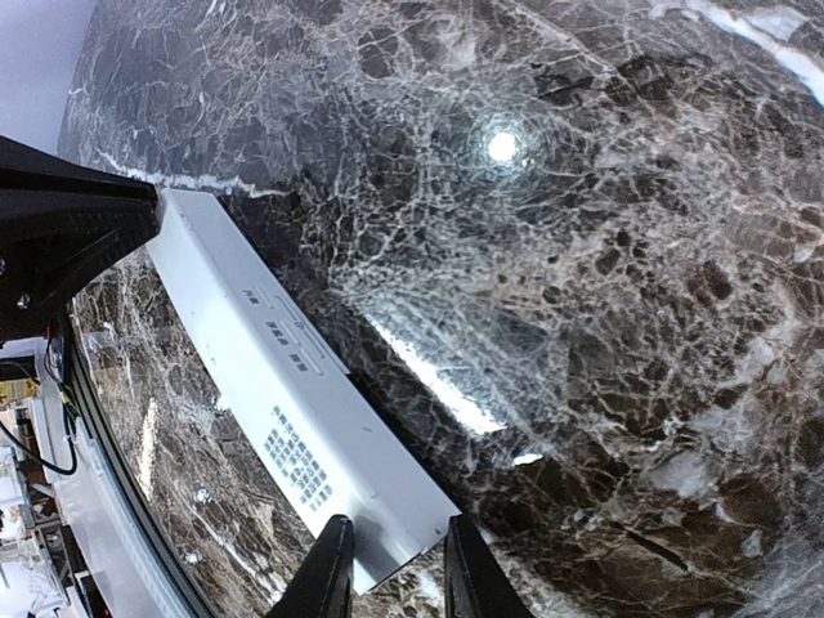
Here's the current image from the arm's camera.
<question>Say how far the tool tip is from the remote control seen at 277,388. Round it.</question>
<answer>approximately 5 cm</answer>
